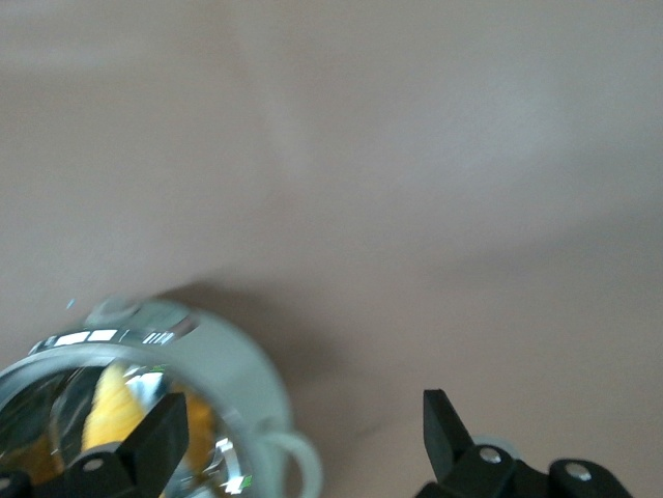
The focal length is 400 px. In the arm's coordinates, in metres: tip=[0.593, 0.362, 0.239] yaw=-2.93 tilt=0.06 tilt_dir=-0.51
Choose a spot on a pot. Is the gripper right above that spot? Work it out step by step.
Pot: pixel (218, 358)
Where the gripper would land: (332, 293)
Offset right in the image ~ -0.086 m
Offset up in the image ~ -0.036 m
Image right, in the arm's axes = (cos(yaw), sin(yaw)) = (cos(-2.93), sin(-2.93)) = (-0.978, -0.210)
Image up, in the arm's axes = (-sin(yaw), cos(yaw)) = (0.210, -0.978)
Move = offset right * image right + offset up * image up = -0.086 * (-0.978, -0.210) + (-0.036) * (0.210, -0.978) = (0.077, 0.053) m
New position = tip + move = (0.593, 0.362) + (0.077, 0.053) = (0.670, 0.415) m
Distance to move = sqrt(0.077**2 + 0.053**2) = 0.093 m
Lined up (within 0.02 m)? 0.093 >= 0.02, so no
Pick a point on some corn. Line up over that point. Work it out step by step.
Corn: pixel (104, 415)
Where the gripper would land: (332, 293)
Offset right in the image ~ -0.167 m
Offset up in the image ~ -0.071 m
Image right, in the arm's axes = (cos(yaw), sin(yaw)) = (cos(-2.93), sin(-2.93)) = (-0.978, -0.210)
Image up, in the arm's axes = (-sin(yaw), cos(yaw)) = (0.210, -0.978)
Move = offset right * image right + offset up * image up = -0.167 * (-0.978, -0.210) + (-0.071) * (0.210, -0.978) = (0.148, 0.105) m
New position = tip + move = (0.593, 0.362) + (0.148, 0.105) = (0.741, 0.467) m
Distance to move = sqrt(0.148**2 + 0.105**2) = 0.181 m
Lined up to begin with (within 0.02 m)? 0.181 >= 0.02, so no
